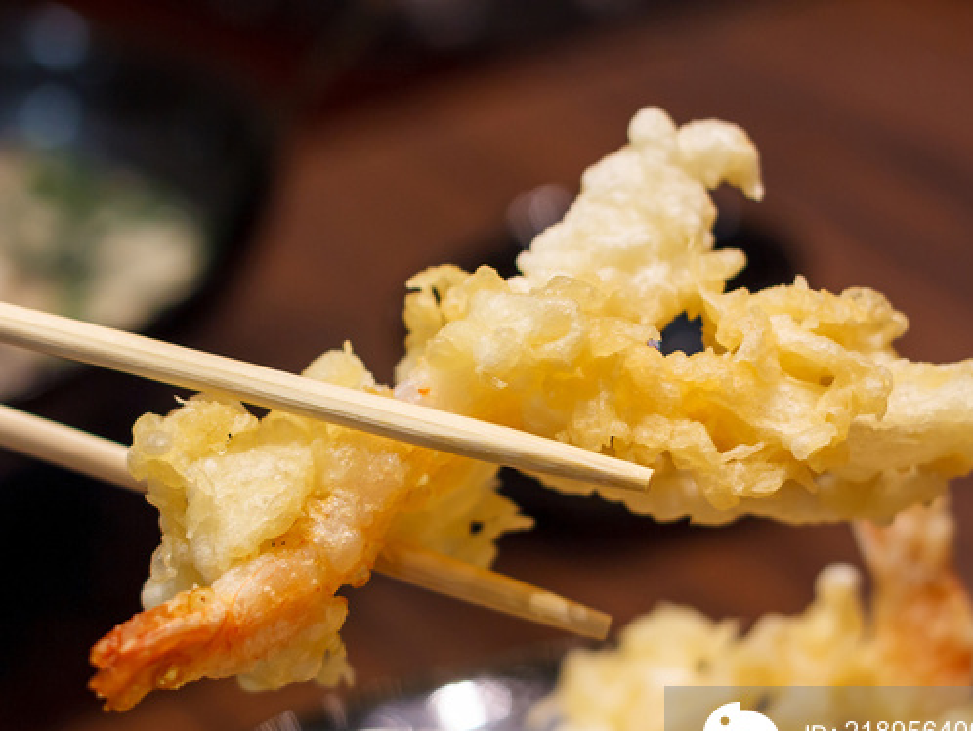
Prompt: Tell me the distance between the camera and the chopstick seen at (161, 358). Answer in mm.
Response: 252 mm.

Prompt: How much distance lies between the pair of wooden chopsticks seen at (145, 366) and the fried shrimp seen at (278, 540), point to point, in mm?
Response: Estimated: 29 mm.

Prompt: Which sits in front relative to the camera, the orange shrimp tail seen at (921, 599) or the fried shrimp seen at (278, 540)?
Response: The fried shrimp is closer.

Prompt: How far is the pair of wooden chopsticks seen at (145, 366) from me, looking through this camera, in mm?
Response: The camera is 253 mm from the pair of wooden chopsticks seen at (145, 366).

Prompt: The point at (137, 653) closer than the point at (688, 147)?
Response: yes

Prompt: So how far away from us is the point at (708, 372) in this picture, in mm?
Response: That's 253 mm.

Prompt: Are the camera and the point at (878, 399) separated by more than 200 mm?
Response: yes

